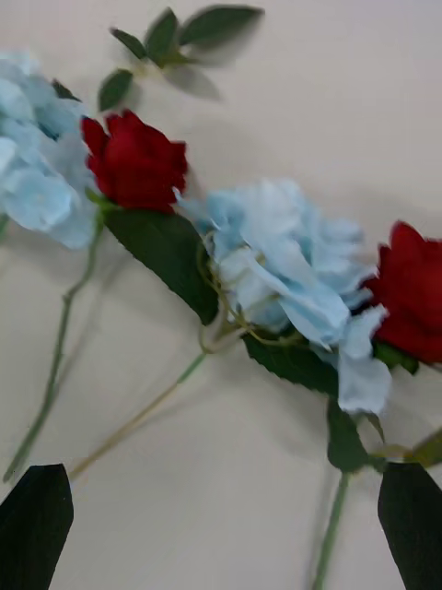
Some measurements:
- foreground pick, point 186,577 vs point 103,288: point 186,577
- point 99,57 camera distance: 0.36 meters
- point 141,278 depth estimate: 0.30 meters
